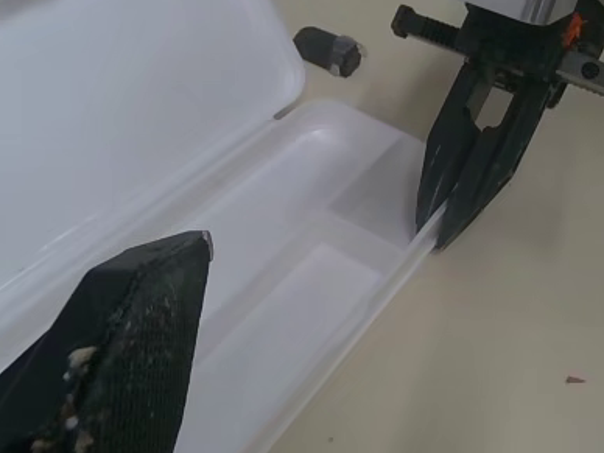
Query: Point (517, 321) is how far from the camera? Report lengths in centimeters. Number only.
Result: 21.7
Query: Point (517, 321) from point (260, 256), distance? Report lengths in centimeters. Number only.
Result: 9.6
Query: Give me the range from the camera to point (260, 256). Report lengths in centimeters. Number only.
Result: 23.0
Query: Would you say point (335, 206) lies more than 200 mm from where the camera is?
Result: Yes.
